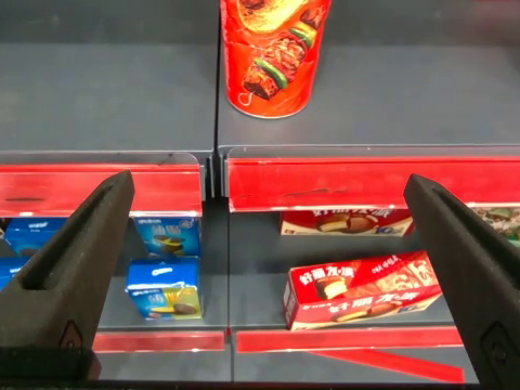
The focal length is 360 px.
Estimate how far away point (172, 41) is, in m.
0.328
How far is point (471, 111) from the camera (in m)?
0.270
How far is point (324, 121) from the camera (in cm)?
26.5
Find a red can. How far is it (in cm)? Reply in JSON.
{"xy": [270, 54], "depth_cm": 22.5}
